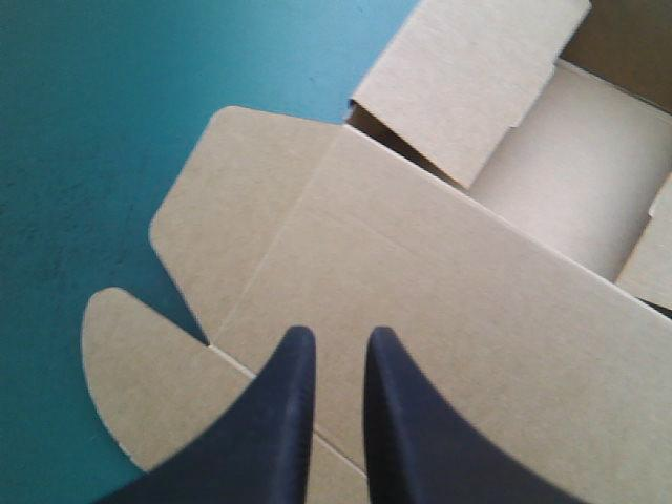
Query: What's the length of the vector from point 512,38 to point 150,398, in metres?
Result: 0.372 metres.
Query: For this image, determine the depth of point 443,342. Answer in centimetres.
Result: 33.2 centimetres.
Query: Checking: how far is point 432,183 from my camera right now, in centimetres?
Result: 34.4 centimetres.
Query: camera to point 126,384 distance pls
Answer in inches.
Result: 15.3 inches.
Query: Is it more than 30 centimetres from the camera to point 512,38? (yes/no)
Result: Yes.
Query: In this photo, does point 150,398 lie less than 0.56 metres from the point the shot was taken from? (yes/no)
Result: Yes.
